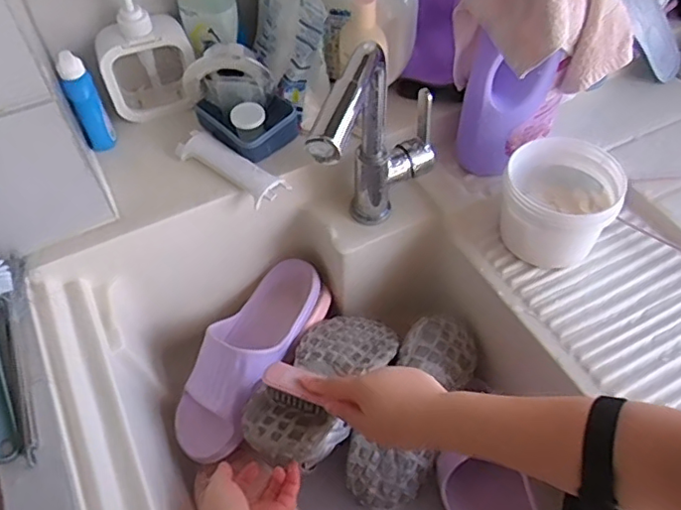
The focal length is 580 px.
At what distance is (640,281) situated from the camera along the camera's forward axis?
0.666m

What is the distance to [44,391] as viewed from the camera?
538mm

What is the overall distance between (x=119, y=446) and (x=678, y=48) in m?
0.913

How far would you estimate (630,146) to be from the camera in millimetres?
764

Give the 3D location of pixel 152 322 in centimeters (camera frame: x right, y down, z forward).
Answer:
(-23.7, 8.6, 73.6)

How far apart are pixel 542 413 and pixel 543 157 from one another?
352mm

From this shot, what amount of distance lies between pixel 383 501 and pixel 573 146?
46.8cm

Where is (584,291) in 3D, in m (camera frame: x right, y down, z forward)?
(0.279, 0.042, 0.662)

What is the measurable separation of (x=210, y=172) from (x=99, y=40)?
0.197 meters

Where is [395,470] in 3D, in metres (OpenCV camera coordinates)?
(0.064, 0.251, 0.670)

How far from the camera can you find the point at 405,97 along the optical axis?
2.500 feet

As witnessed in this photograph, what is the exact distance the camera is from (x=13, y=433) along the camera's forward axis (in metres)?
0.511

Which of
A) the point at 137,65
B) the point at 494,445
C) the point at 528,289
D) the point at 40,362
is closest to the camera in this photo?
the point at 494,445

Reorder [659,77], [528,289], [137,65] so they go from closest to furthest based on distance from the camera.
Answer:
[528,289] < [137,65] < [659,77]

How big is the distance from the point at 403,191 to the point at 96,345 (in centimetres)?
40.0

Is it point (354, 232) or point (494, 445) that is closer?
point (494, 445)

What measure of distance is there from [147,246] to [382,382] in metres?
0.316

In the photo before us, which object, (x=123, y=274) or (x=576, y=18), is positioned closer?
(x=576, y=18)

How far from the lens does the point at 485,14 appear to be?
0.571 metres

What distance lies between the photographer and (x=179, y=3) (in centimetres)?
69.6

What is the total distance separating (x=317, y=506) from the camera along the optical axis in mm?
658

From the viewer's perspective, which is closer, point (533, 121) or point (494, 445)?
point (494, 445)

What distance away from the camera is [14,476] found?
0.490 metres
